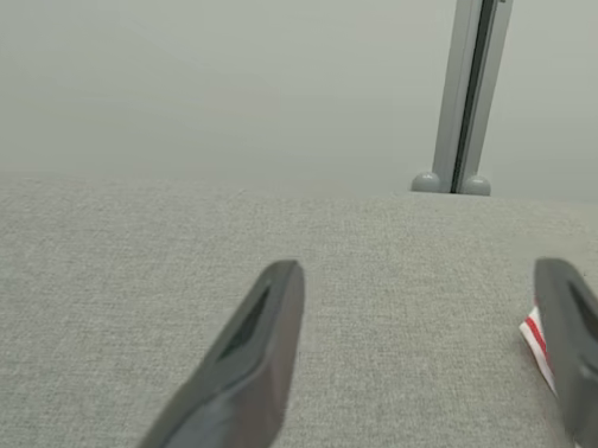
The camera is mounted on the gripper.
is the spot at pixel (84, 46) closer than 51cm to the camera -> no
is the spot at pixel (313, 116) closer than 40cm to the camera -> no
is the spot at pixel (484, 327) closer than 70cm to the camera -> yes
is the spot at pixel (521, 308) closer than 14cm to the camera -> no
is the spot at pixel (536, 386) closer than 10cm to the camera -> no
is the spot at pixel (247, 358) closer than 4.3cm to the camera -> no
